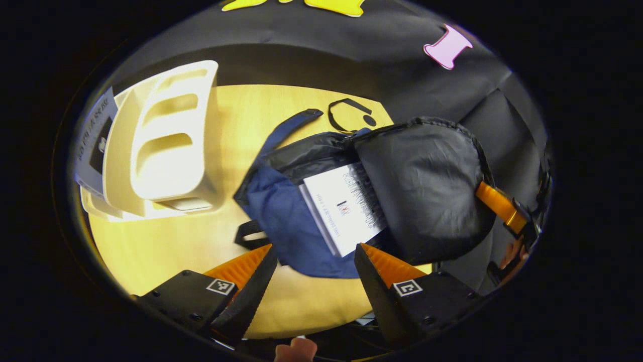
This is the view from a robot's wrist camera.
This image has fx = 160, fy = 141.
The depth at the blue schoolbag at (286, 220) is 25 centimeters.
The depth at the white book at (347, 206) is 27 centimeters.
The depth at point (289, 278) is 23 centimeters.
